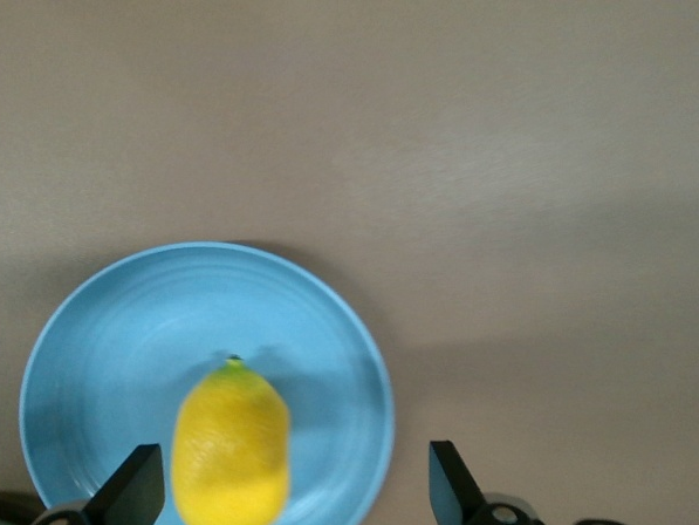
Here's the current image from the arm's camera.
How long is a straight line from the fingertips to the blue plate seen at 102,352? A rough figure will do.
0.14 meters
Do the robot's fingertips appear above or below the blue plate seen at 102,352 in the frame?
below
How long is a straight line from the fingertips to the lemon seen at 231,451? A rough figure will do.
0.06 meters
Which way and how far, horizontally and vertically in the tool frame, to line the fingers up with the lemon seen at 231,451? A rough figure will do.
left 0.03 meters and down 0.02 meters
